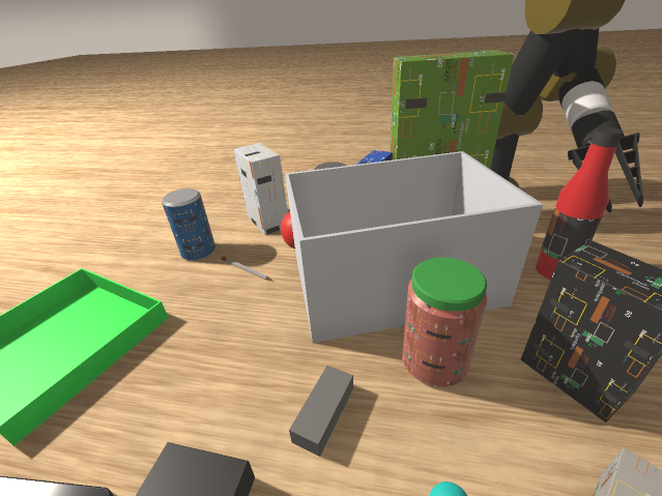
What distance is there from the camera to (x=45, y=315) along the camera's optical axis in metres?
0.565

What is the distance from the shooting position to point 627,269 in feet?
1.124

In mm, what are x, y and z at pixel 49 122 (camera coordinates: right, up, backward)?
(-1325, 590, -1675)

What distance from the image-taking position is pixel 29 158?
1.239 metres

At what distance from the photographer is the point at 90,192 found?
0.970 metres

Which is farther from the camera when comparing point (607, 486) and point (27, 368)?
point (27, 368)

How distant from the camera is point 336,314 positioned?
47.0 centimetres

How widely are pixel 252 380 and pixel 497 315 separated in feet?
1.166

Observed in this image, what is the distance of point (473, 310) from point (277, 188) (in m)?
0.458

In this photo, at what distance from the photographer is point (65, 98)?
217.1 centimetres

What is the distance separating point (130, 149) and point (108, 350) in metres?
1.019

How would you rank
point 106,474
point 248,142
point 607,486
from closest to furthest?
point 607,486, point 106,474, point 248,142

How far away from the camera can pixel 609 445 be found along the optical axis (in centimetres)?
36.0

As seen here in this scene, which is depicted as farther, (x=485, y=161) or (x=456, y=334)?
(x=485, y=161)

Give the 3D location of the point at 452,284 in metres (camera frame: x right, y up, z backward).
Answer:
(0.126, -0.038, -0.368)

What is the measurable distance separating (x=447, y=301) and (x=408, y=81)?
1.244ft

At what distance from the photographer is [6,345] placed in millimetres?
517

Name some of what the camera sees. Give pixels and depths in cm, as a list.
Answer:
- can [189,224]: 62.5 cm
- box [599,327]: 34.9 cm
- block [321,410]: 38.2 cm
- bottle [580,203]: 49.4 cm
